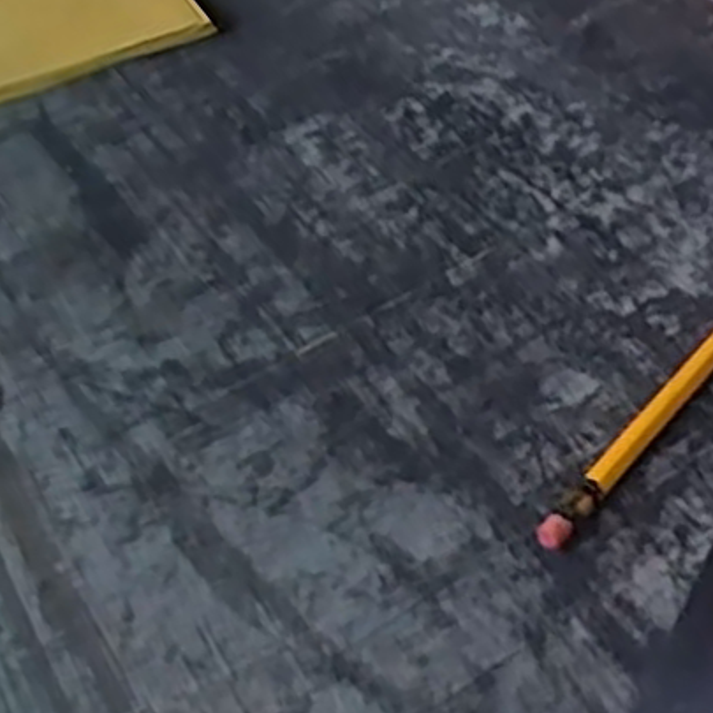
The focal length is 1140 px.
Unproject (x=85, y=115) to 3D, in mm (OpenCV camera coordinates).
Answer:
(-143, -127, 592)

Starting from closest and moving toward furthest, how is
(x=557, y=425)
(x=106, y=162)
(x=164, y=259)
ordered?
(x=557, y=425)
(x=164, y=259)
(x=106, y=162)

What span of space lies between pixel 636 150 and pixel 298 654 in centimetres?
28.7

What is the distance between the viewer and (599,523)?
37.0 centimetres

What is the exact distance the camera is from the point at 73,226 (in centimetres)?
52.0

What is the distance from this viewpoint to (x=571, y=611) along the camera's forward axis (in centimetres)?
35.0

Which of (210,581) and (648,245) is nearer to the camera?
(210,581)

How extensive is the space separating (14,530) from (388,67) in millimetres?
319

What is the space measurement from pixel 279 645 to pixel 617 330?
17.8 cm

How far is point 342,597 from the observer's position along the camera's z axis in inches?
14.16

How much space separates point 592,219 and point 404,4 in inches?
8.95

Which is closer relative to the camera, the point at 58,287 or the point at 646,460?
the point at 646,460

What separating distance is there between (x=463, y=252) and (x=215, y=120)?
0.170 meters

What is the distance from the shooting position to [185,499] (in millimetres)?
394

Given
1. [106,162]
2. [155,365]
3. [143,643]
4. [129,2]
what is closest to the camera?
[143,643]

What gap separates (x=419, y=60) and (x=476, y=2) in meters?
0.068

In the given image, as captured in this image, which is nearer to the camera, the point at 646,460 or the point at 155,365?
the point at 646,460

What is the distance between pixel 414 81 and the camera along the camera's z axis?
576 mm

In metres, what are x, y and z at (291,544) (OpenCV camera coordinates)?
(-0.021, 0.061, 0.375)

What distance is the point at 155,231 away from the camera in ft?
1.660

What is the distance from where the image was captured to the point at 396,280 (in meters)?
0.468

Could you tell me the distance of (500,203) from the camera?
1.627 ft

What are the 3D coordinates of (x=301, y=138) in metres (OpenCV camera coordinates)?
(-0.027, -0.107, 0.551)
